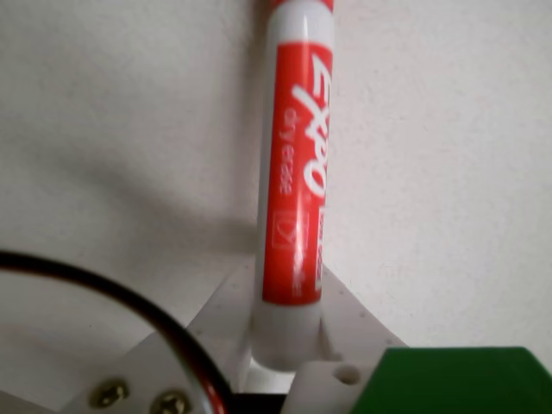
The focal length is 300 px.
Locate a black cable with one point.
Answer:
[130, 297]

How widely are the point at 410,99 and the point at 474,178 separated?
0.041 meters

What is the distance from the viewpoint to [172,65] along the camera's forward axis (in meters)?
0.094

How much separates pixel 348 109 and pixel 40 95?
101 millimetres

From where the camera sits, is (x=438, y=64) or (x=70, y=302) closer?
(x=438, y=64)

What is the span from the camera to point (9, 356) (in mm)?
147

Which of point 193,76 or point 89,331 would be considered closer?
point 193,76

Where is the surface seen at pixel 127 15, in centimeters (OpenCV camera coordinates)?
(-4.3, -5.8, 8.8)

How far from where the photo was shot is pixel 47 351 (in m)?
0.146

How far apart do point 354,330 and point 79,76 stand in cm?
11.2

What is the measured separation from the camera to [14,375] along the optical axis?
0.503 feet

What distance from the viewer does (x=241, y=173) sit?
112mm

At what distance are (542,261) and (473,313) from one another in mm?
37

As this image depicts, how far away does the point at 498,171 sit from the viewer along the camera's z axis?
0.111 meters

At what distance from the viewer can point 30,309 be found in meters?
0.135

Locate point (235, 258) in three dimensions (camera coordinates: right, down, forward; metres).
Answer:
(-0.017, 0.020, 0.127)

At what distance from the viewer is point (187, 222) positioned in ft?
0.389
